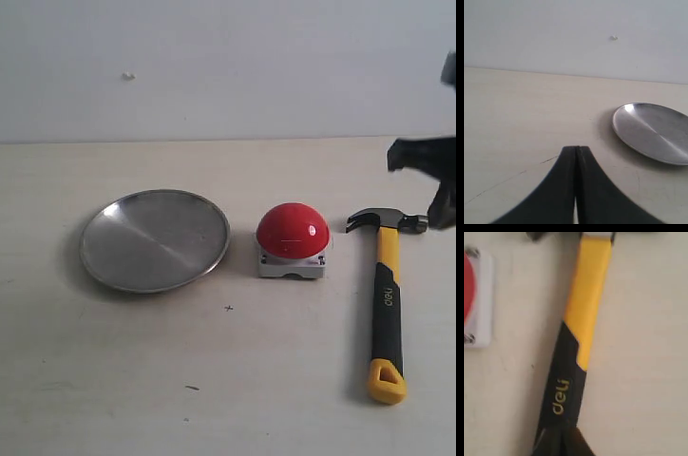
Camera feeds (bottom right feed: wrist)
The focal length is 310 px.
How far is the black grip @ (x=563, y=396) from my fingertips?
Answer:
I'd put it at 125 mm.
